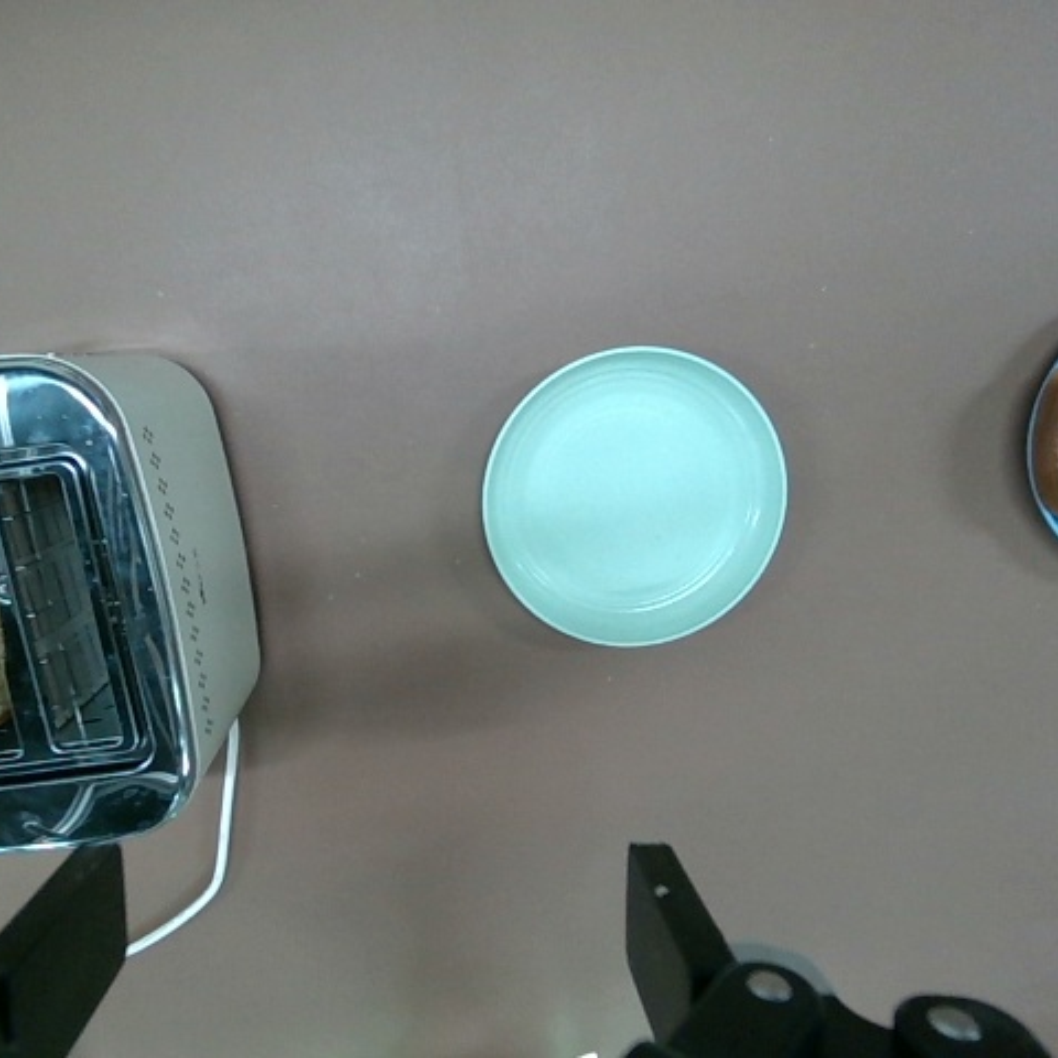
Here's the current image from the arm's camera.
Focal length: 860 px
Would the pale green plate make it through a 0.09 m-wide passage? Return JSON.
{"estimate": false}
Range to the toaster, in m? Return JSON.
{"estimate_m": 0.399}
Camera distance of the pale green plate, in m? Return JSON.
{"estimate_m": 0.572}
